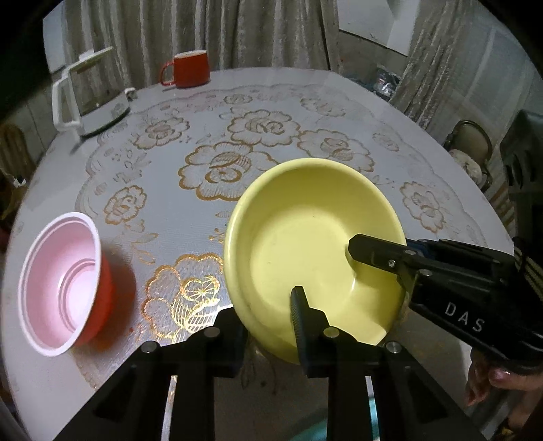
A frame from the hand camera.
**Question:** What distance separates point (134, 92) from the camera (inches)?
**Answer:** 13.4 inches

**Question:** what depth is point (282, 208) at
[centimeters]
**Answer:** 13.8 centimeters

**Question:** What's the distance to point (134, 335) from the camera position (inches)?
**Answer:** 4.9 inches

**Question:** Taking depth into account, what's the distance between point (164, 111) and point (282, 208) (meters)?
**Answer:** 0.336 meters

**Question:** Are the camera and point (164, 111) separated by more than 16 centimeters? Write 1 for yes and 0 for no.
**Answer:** 1

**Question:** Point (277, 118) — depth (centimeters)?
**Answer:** 29.5 centimeters

